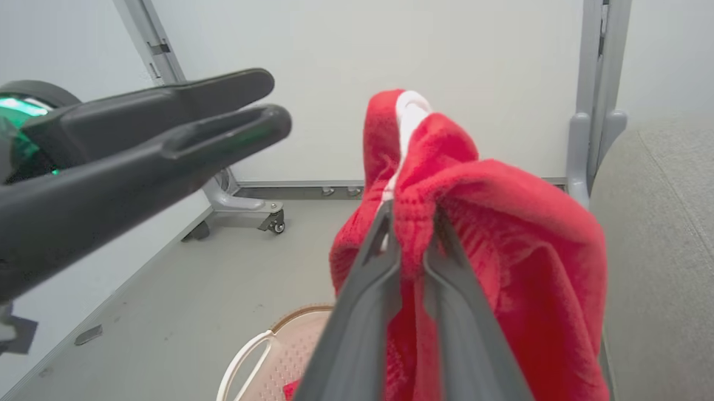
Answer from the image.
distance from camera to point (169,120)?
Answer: Somewhere near 143 mm.
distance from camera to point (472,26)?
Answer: Somewhere near 676 mm.
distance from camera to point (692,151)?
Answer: Somewhere near 341 mm.
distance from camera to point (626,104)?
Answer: Somewhere near 652 mm.
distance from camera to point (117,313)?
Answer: Somewhere near 909 mm.
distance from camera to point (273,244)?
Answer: Somewhere near 976 mm.
